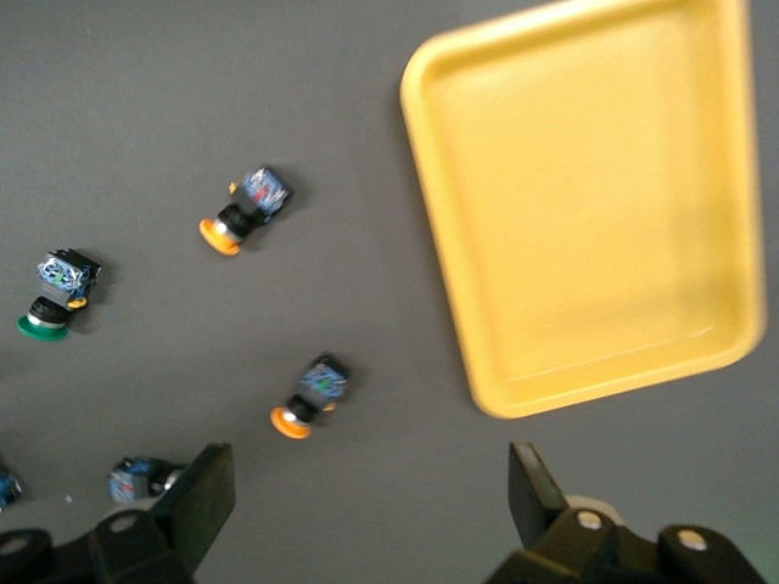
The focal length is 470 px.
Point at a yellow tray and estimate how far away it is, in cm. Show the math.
Location: (579, 130)
Opposite edges: (434, 234), (754, 157)
Apparent size = √((754 - 434)² + (234 - 157)²) = 329 px
Actual size ≈ 27.2 cm
Depth = focal length · actual size / apparent size = 470 · 27.2 / 329 = 38.9 cm
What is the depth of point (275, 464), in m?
0.49
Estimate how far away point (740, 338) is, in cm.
42.7
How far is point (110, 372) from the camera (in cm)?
45.9
